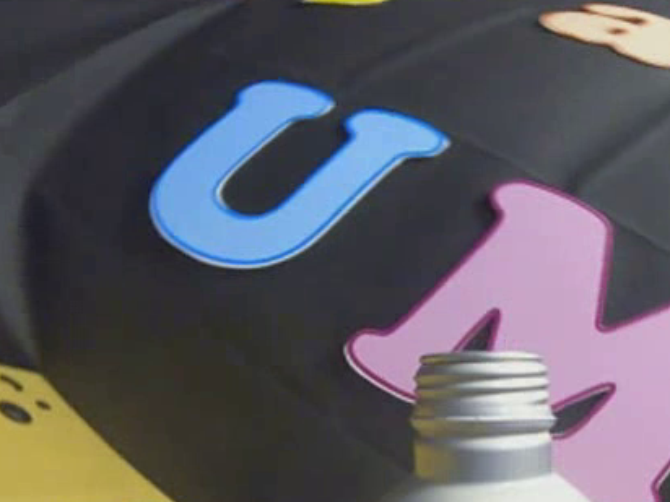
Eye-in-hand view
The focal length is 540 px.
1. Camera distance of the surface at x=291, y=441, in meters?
0.509 m
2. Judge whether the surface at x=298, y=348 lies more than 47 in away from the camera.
Nope
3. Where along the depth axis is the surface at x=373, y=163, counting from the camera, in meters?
0.567 m
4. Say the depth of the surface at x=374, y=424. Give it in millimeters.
479 mm
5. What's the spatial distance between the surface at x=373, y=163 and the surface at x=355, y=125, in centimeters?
6.6 cm
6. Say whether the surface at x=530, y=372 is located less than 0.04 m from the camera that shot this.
Nope
